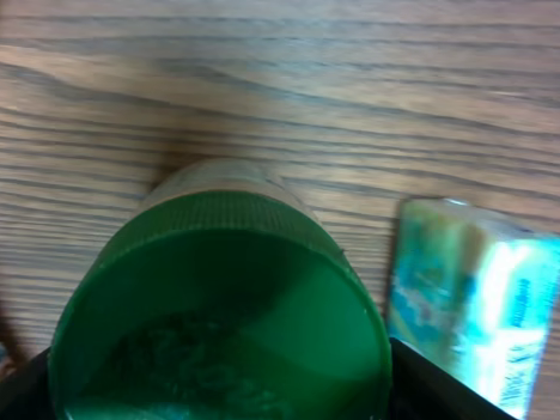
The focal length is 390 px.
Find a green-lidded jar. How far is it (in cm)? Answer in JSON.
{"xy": [220, 335], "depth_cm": 6.9}
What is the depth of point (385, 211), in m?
0.155
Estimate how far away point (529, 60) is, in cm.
14.2
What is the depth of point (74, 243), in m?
0.152
